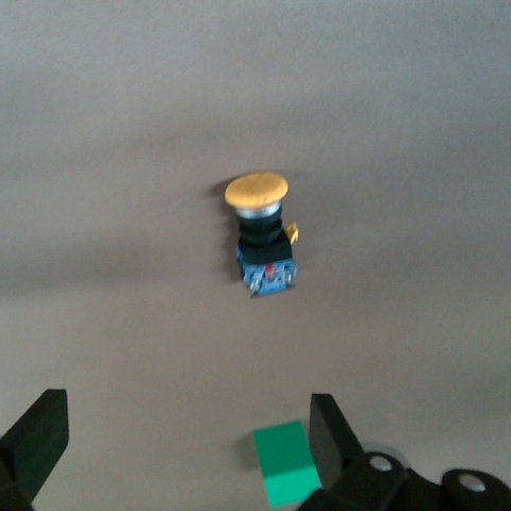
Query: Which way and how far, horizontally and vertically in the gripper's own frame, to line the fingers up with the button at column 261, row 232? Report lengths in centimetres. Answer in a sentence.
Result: The alignment correction needed for the button at column 261, row 232 in the end effector's frame is 3.9 cm to the right and 7.1 cm up.
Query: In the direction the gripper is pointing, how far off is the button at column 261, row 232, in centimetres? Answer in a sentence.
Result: The forward distance from the fingertips along the gripper's axis to the button at column 261, row 232 is 10.5 cm.
